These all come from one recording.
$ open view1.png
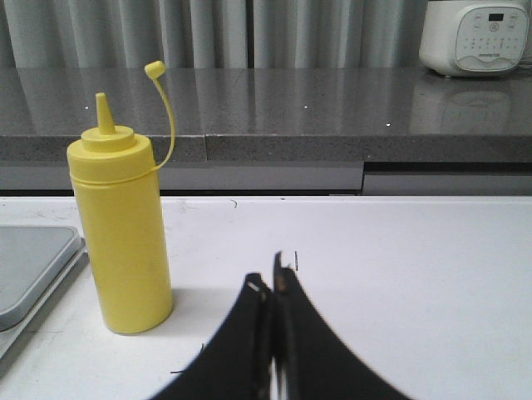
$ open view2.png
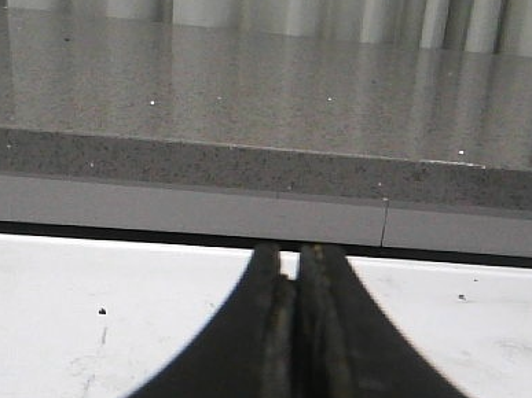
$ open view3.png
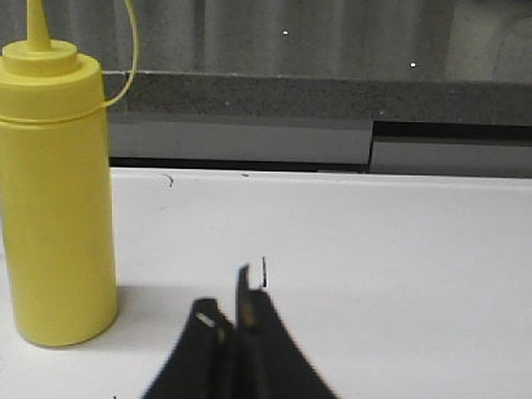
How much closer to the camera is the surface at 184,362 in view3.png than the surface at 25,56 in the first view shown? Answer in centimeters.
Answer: 103.9 cm
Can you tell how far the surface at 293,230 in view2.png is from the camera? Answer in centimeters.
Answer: 60.6 cm
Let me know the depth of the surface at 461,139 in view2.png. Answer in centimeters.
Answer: 63.9 cm
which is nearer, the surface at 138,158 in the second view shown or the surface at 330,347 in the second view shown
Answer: the surface at 330,347 in the second view shown
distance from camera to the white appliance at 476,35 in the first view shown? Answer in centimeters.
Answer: 79.1 cm
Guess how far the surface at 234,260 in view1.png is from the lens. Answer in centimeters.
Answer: 46.4 cm
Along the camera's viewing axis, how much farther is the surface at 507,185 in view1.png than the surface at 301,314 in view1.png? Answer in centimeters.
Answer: 50.4 cm
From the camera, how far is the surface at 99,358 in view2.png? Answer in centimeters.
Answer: 44.8 cm
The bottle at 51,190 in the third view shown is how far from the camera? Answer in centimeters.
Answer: 33.0 cm
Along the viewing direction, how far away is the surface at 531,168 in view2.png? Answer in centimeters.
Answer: 57.3 cm
